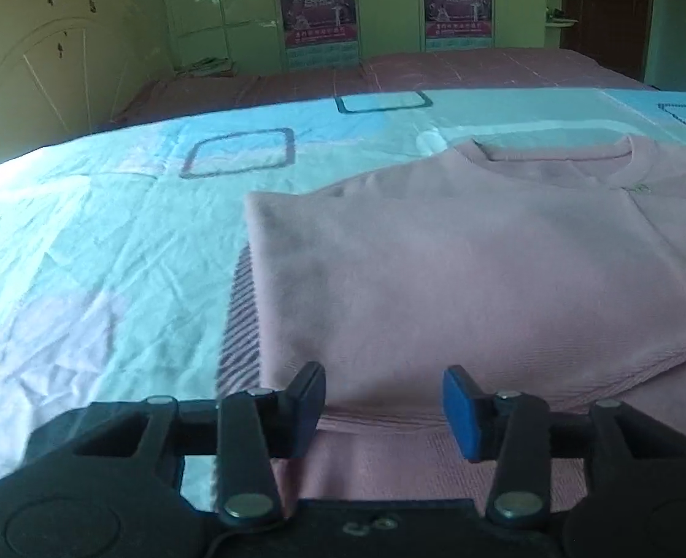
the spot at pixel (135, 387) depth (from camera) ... 20.0 cm.
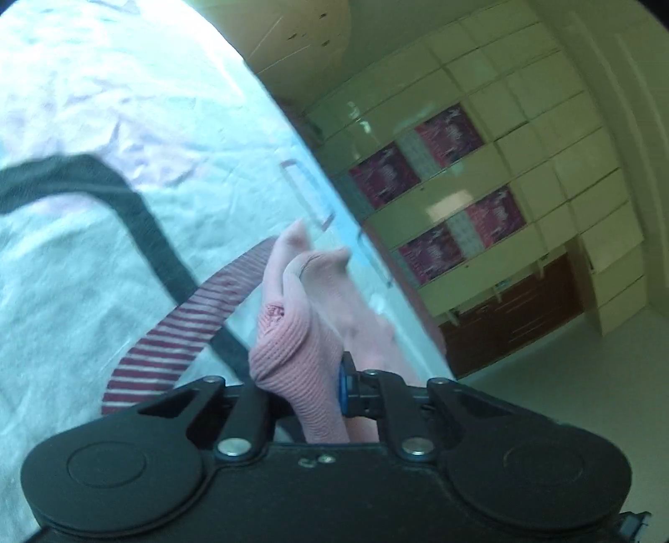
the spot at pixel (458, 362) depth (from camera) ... 338.8 cm.
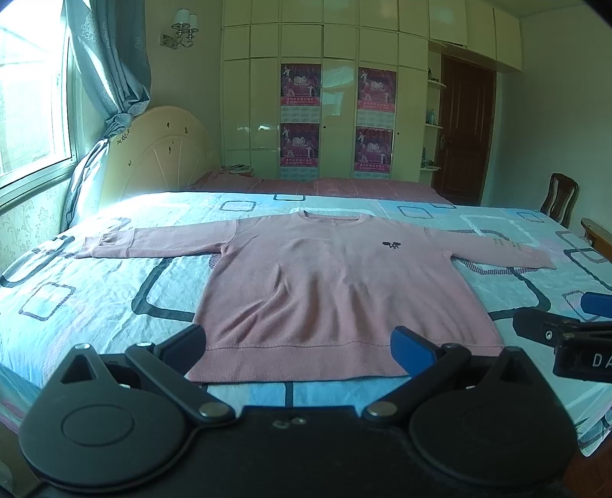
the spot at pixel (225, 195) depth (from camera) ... 96.4 cm.
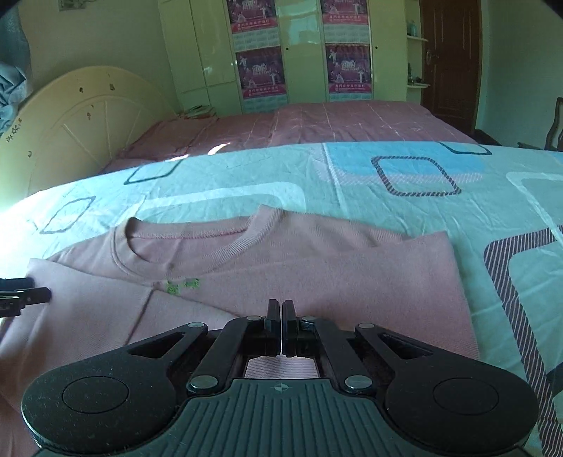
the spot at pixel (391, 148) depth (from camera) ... 37.1 cm.
